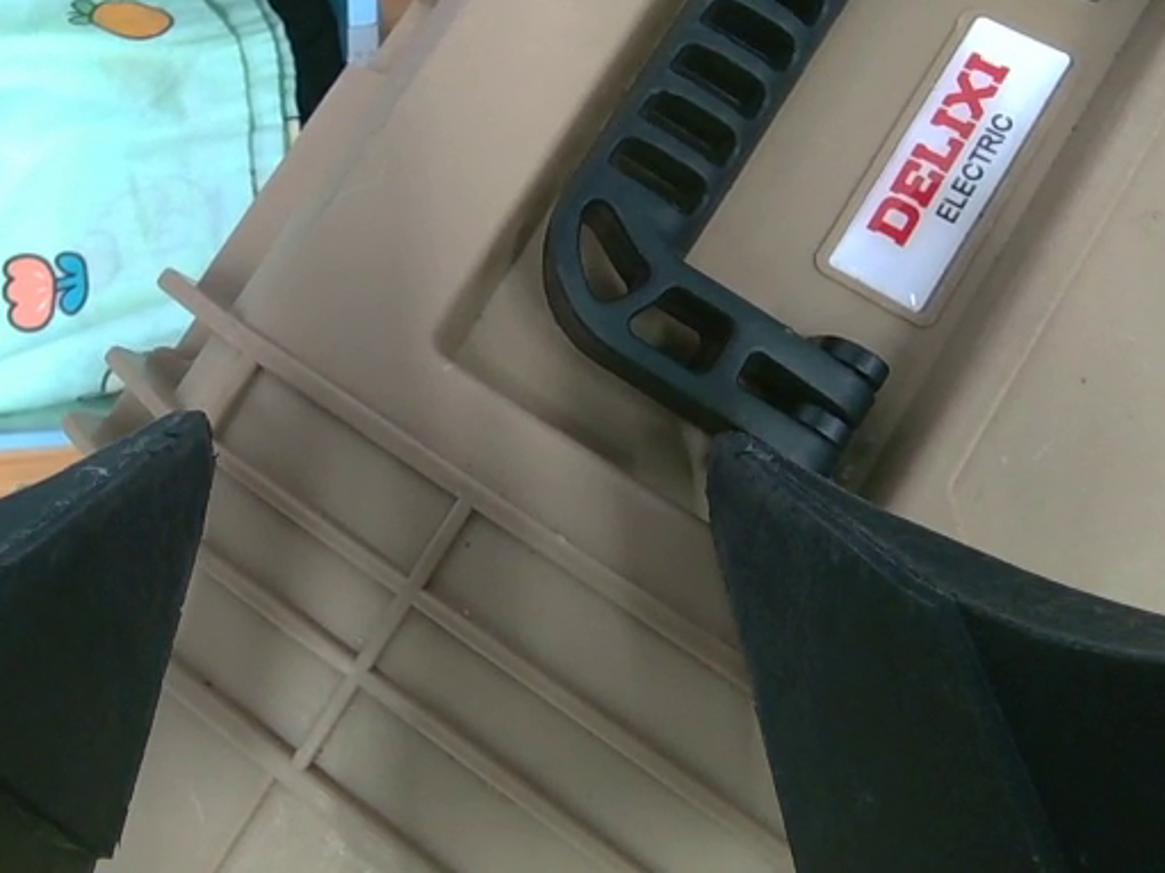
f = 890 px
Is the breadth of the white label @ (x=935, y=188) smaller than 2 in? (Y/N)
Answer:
Y
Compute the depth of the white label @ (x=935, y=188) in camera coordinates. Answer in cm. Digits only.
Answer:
17.3
